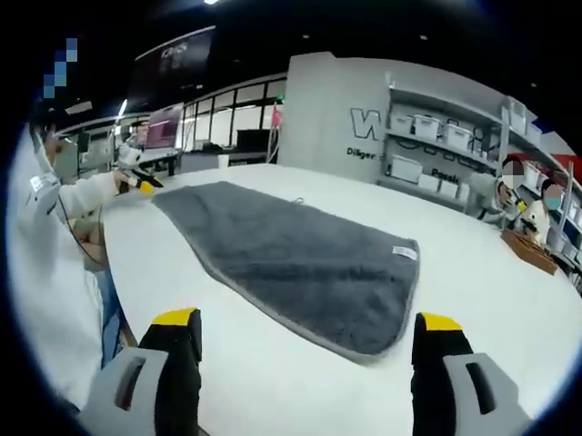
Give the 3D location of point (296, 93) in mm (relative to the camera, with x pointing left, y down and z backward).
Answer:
(75, -2153, -2567)

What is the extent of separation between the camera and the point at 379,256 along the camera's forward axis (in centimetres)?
31.4

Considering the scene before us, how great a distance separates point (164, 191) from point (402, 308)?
0.788 meters

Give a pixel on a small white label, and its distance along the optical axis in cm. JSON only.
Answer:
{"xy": [406, 252], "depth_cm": 33.9}

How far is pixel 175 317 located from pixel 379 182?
2818mm

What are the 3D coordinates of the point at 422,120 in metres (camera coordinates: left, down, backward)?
(-1.282, -1.125, -1.515)

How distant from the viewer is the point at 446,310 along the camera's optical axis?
20.5cm

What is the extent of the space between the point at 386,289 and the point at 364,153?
2718 mm

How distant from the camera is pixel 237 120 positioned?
4.072 meters

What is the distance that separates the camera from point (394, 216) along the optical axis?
22.55 inches

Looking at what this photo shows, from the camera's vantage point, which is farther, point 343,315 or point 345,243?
point 345,243

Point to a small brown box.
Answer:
(528, 250)

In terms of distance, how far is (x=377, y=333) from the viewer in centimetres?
16.8

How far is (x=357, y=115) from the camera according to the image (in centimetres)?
240.3

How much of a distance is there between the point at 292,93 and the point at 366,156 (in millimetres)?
1588

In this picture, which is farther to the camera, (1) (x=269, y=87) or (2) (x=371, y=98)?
(1) (x=269, y=87)

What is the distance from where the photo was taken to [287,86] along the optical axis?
100.84 inches

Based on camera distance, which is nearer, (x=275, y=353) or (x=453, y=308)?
(x=275, y=353)

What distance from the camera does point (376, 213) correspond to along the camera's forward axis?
577 millimetres
